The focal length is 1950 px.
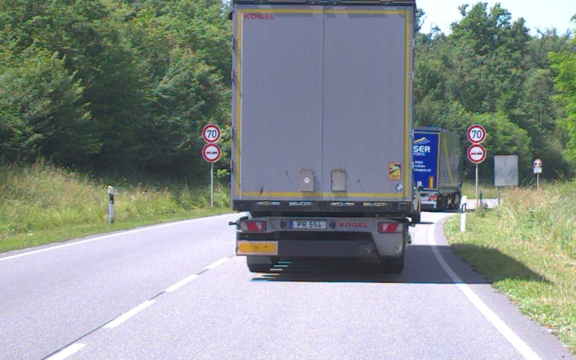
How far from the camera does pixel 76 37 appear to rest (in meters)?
79.3

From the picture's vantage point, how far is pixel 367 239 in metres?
27.7

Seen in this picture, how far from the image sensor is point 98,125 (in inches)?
3161

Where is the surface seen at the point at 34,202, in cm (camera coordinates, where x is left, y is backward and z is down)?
(671, -5198, 60)

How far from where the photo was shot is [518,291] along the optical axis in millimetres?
25201

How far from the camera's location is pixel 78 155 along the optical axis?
76347mm

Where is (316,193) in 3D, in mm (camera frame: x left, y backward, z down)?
(-394, -26486, 190)

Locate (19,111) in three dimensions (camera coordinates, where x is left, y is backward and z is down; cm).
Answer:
(971, -7090, -247)

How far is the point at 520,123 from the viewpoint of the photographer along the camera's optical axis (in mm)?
76988

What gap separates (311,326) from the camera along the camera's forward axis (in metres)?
19.2

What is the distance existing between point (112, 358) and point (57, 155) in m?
59.4

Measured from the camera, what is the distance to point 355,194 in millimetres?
26458

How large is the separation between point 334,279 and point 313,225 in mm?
1170

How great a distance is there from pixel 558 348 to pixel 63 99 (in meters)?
59.1

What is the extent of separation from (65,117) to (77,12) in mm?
6958

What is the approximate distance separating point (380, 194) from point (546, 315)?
6.41 m

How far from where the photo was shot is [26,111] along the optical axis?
69773 millimetres
